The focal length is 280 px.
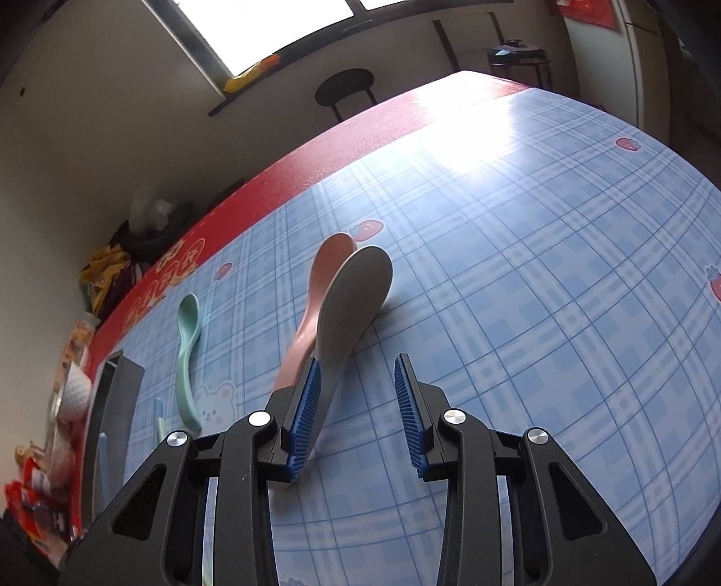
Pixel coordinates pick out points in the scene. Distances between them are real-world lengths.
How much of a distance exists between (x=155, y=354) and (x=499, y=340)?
360 millimetres

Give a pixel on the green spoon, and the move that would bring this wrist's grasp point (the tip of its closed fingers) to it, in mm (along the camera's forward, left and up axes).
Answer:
[187,352], offset (81, 148, -9)

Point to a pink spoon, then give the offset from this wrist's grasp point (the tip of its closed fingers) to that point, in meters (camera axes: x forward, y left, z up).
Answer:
(316, 289), offset (0.050, 0.026, 0.043)

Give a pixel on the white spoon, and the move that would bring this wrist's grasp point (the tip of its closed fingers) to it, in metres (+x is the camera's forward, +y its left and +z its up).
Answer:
(352, 298), offset (0.017, 0.003, 0.037)

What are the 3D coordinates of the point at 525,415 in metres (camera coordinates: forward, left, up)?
(0.094, -0.072, -0.049)

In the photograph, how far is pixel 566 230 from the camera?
0.13 m

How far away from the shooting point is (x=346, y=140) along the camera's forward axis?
35.3cm

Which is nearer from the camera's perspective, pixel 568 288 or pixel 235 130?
pixel 568 288

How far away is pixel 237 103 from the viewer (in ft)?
2.78

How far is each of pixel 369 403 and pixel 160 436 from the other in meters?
0.20

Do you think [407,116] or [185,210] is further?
[185,210]

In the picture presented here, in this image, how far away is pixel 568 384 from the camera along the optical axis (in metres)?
0.09

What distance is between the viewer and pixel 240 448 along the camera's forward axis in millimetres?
61

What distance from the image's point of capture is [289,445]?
6.9 centimetres

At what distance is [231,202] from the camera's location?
0.44 metres

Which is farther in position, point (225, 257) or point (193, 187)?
point (193, 187)

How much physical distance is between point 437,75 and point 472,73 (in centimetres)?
82.9

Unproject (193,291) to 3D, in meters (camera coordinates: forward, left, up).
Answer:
(0.308, 0.203, 0.010)

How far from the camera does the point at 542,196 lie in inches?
5.85

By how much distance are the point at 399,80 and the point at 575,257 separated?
1215 millimetres
